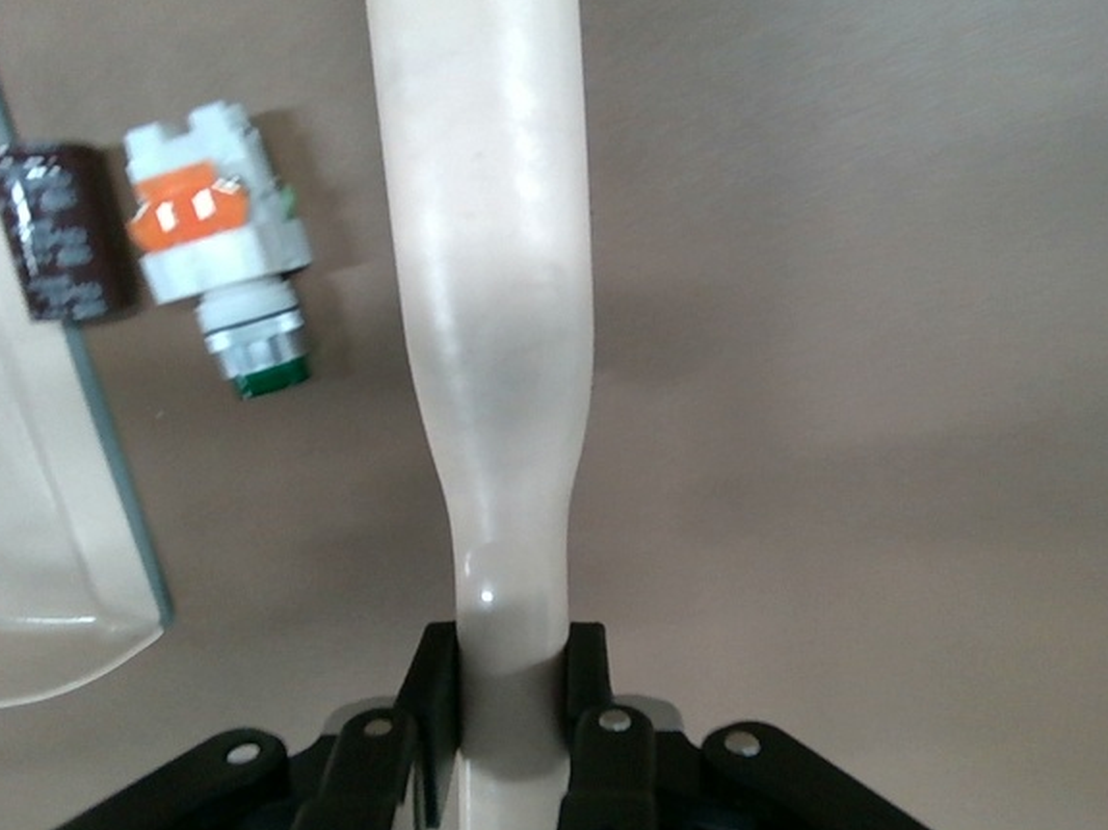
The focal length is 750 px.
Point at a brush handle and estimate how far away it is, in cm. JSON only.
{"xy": [492, 274], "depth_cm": 12.7}
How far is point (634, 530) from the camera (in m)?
0.244
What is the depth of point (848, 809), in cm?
9.4
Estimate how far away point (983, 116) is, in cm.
19.8
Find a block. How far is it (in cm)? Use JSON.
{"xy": [58, 233], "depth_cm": 23.5}
